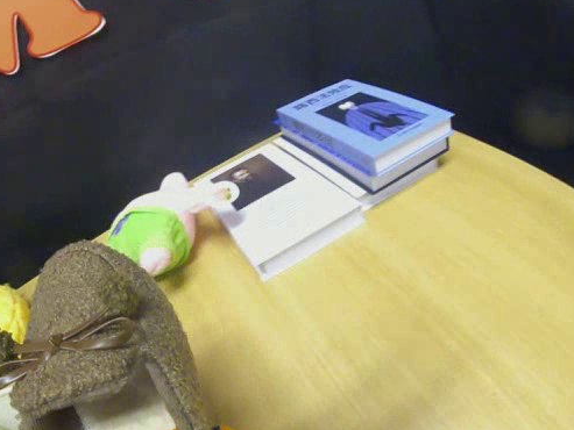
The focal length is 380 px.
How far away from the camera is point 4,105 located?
548 mm

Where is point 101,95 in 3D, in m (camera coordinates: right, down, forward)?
(-0.338, -0.280, 0.647)

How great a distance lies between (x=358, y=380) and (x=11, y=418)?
34.9 cm

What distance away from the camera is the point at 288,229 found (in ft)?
1.622

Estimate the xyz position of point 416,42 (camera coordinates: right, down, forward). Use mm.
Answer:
(370, -538, 890)

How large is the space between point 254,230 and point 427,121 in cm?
30.6

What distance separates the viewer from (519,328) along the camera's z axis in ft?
1.087

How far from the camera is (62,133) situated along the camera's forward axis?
0.640 m

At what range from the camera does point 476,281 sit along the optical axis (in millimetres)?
395

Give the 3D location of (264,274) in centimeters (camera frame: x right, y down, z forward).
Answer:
(-2.7, 8.7, 47.9)

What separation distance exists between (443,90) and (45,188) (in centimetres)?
105.1

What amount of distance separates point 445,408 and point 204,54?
0.775 meters

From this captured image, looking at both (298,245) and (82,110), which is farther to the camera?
(82,110)

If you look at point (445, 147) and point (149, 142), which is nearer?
point (445, 147)

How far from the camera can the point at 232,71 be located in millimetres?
759

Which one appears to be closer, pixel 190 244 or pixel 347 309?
pixel 347 309

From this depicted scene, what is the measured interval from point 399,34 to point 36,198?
98.2cm

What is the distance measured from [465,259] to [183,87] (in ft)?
2.047

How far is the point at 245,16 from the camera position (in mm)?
704

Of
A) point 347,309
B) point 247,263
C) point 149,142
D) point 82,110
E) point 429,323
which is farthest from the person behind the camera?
point 149,142

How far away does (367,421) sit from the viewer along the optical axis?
0.976 ft

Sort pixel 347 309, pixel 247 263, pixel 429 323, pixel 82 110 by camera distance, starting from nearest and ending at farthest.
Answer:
pixel 429 323 < pixel 347 309 < pixel 247 263 < pixel 82 110

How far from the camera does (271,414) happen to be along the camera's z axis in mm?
324
